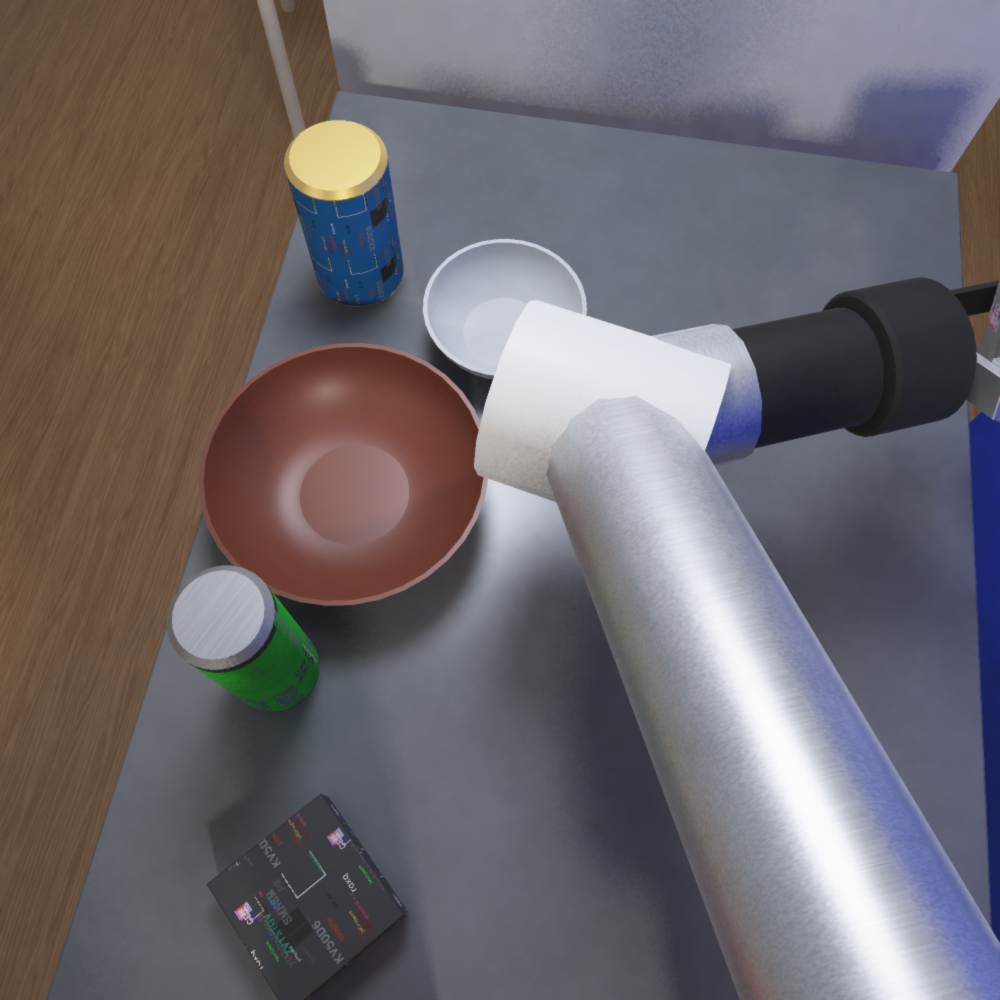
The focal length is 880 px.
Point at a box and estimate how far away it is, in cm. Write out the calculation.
Pixel: (307, 900)
Edges: (259, 842), (352, 960)
Size in pixels = √((352 - 259)² + (960 - 842)²) = 150 px
Real size ≈ 8.1 cm
Depth = focal length · real size / size in pixels = 880 · 8.1 / 150 = 47.5 cm
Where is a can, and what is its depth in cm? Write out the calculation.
Pixel: (243, 638)
Edges: (216, 681), (275, 596)
Size in pixels = √((275 - 216)² + (681 - 596)²) = 103 px
Real size ≈ 5.2 cm
Depth = focal length · real size / size in pixels = 880 · 5.2 / 103 = 44.4 cm
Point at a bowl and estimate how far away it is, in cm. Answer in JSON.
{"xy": [342, 474], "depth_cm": 60.6}
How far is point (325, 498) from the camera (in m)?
0.599
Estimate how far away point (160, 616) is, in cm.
143.2
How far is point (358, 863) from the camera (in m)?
0.490
